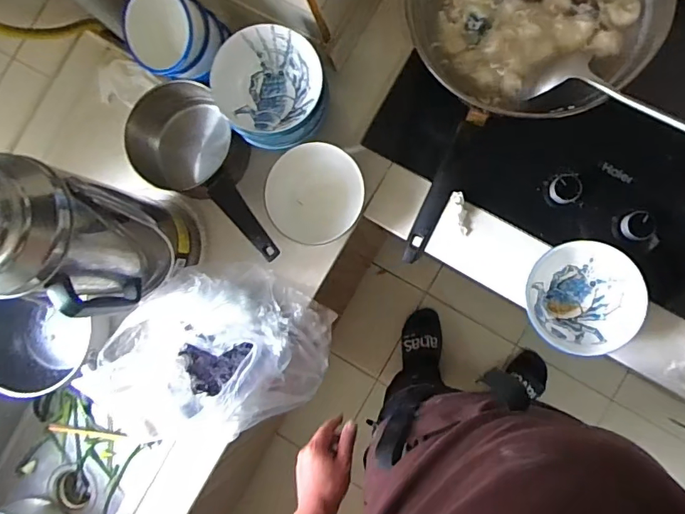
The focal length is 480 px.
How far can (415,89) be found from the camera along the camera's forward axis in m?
0.91

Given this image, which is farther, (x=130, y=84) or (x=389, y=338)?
(x=389, y=338)

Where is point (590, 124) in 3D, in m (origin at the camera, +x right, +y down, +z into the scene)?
(0.368, -0.196, 0.694)

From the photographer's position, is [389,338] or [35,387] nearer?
[35,387]

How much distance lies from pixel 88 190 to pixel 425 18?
473 millimetres

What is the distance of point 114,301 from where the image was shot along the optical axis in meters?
0.62

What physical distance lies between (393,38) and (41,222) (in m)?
0.57

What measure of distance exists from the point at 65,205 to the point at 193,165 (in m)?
0.33

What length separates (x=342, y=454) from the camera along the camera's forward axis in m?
0.69

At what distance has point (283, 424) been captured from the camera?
5.205 ft

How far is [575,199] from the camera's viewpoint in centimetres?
69.0

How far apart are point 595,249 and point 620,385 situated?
3.346 ft

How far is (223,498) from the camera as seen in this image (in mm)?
1529

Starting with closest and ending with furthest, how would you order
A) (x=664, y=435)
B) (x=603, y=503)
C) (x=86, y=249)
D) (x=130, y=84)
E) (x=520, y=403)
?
(x=603, y=503), (x=520, y=403), (x=86, y=249), (x=130, y=84), (x=664, y=435)

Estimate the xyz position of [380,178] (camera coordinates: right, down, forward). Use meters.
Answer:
(0.060, -0.122, 0.755)

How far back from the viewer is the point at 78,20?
33.28 inches

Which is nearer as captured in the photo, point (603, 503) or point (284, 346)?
point (603, 503)

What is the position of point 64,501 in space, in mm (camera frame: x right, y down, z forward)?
(-639, 565, 1153)

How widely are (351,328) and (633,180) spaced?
1.08 metres

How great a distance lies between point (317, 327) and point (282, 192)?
0.22 m

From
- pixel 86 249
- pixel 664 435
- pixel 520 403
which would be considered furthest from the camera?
pixel 664 435

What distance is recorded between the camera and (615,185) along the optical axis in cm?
70.8

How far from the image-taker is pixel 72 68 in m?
0.85
